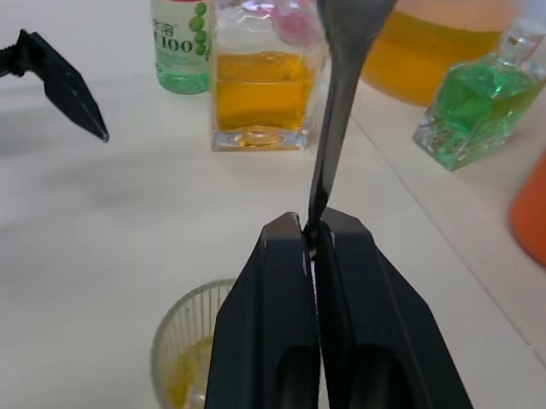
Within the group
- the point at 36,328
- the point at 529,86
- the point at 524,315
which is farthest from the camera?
the point at 529,86

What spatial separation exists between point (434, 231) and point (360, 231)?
0.958 feet

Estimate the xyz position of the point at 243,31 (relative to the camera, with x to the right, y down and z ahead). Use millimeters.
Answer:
(-23, -133, 311)

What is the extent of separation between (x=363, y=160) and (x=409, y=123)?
0.090 meters

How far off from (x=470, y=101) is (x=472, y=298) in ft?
0.569

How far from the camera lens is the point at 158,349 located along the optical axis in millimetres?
166

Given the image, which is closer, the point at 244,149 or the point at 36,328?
the point at 36,328

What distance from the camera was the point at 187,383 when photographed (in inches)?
7.60

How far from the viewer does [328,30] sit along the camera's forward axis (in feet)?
0.241

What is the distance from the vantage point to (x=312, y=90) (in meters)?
0.339

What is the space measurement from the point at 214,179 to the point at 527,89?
0.943 feet

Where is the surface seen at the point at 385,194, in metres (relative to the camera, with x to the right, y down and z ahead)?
(0.100, -0.009, 0.366)

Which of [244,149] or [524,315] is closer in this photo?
[524,315]

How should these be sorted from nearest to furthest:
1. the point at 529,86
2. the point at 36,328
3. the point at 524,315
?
the point at 36,328 < the point at 524,315 < the point at 529,86

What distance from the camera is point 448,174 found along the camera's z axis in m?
0.396

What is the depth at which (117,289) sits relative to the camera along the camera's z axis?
0.889ft

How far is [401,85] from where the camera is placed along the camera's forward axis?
455 mm

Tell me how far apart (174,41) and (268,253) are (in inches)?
13.89

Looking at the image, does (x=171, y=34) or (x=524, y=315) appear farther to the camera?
(x=171, y=34)

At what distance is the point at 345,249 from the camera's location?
74mm

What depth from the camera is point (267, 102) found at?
34.5 cm

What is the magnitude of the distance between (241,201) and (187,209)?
4.4 centimetres

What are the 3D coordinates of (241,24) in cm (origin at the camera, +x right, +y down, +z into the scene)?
(-2.4, -13.9, 31.2)
